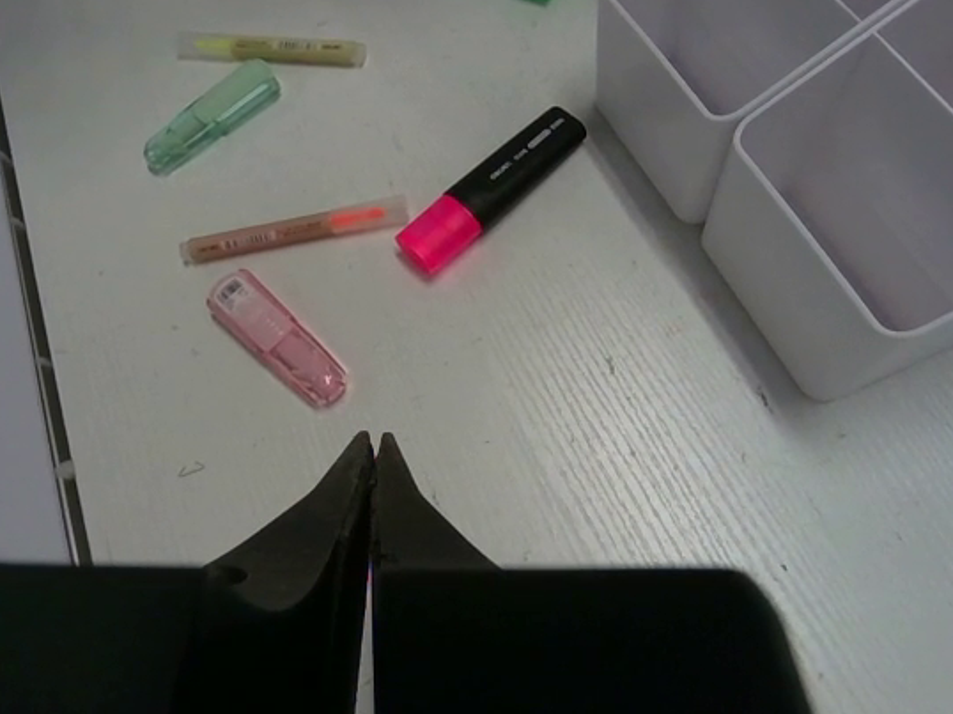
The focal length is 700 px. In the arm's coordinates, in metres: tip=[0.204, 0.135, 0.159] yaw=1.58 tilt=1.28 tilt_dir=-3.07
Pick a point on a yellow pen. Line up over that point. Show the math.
Yellow pen: pixel (195, 45)
Where the gripper would land: (451, 548)
Gap right in the image ≈ -0.148 m
Gap up in the image ≈ 0.294 m
Image right, in the arm's axes = (cos(yaw), sin(yaw)) = (cos(1.58), sin(1.58)) = (-0.009, 1.000)
Image up, in the arm's axes = (-sin(yaw), cos(yaw)) = (-1.000, -0.009)
Move = gap right × image right + gap up × image up = -0.148 × (-0.009, 1.000) + 0.294 × (-1.000, -0.009) = (-0.293, -0.151) m
New position = tip + move = (0.204, 0.135) + (-0.293, -0.151) = (-0.089, -0.016) m
Distance to move = √((-0.293)² + (-0.151)²) = 0.330 m
Already lined up (within 0.02 m)? 0.330 ≥ 0.02, so no
